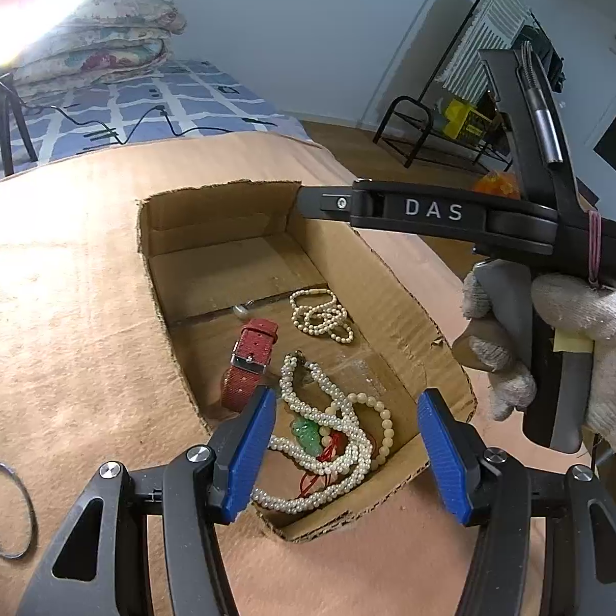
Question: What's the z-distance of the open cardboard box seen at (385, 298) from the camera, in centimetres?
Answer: Approximately 26.1 centimetres.

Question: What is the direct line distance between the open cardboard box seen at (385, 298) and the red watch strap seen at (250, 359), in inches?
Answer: The distance is about 5.3 inches.

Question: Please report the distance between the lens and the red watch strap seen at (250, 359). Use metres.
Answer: I'd say 0.163 metres.

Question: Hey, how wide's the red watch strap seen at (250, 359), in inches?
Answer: Probably around 0.8 inches.

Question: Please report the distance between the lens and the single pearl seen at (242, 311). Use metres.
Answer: Approximately 0.246 metres.

